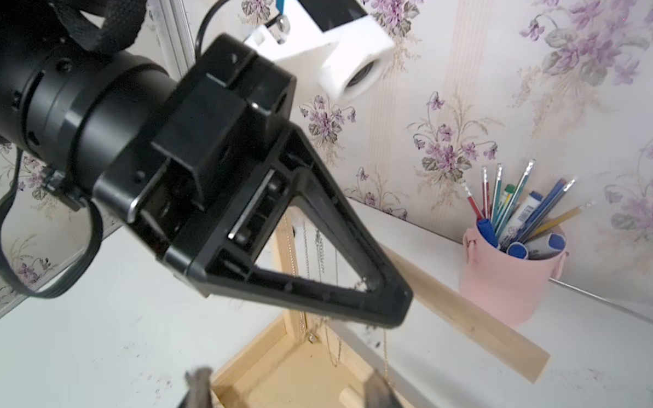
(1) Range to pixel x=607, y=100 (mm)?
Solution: approx. 436 mm
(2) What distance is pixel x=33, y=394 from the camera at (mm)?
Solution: approx. 435 mm
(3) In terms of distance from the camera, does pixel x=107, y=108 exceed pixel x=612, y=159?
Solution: no
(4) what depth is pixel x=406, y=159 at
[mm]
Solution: approx. 603 mm
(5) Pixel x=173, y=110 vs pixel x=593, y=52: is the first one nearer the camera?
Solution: yes
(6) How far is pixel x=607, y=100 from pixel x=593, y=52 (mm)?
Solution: approx. 52 mm
